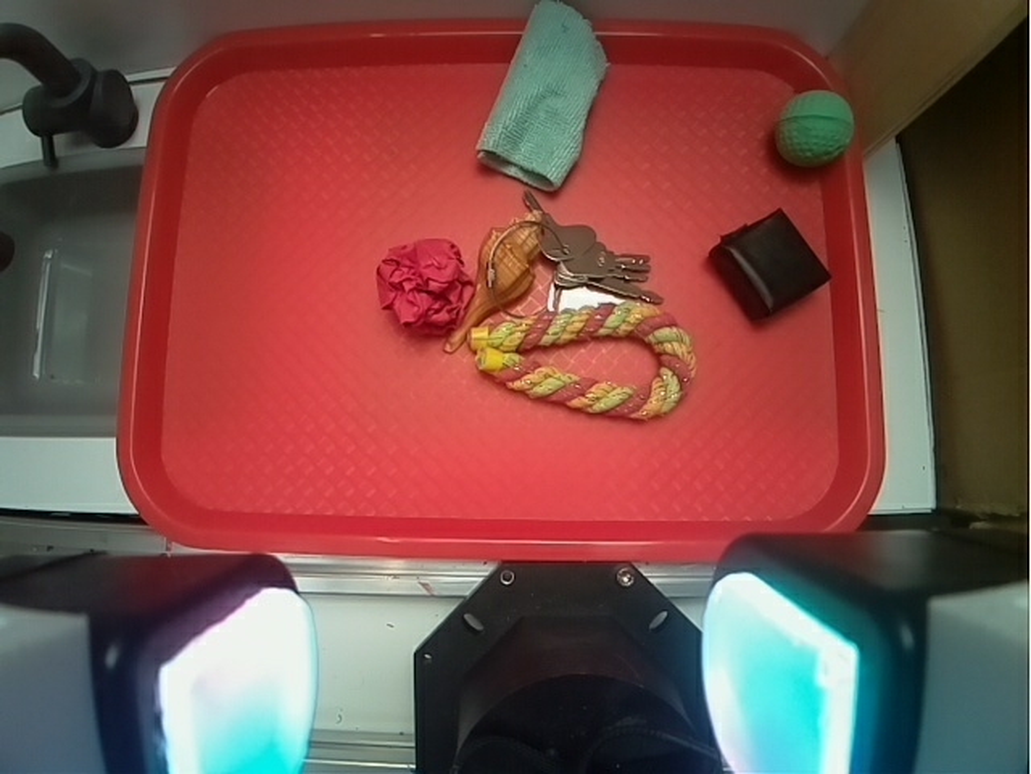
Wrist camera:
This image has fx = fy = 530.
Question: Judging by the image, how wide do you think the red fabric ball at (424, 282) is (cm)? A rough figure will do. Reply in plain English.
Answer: A grasp on the red fabric ball at (424, 282) requires a jaw opening of about 5 cm.

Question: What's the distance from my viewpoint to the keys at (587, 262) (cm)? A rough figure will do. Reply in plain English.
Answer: The distance between the lens and the keys at (587, 262) is 29 cm.

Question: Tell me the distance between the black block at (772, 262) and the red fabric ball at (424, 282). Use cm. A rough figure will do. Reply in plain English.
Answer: As the crow flies, the black block at (772, 262) to the red fabric ball at (424, 282) is 18 cm.

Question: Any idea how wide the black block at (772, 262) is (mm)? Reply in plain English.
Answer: From the image, the width of the black block at (772, 262) is estimated at 46 mm.

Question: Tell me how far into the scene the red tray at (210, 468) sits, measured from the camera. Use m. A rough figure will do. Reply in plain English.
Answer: From the viewpoint of this photo, the red tray at (210, 468) is 0.29 m away.

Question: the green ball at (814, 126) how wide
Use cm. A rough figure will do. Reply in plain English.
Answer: The width across the green ball at (814, 126) works out to 4 cm.

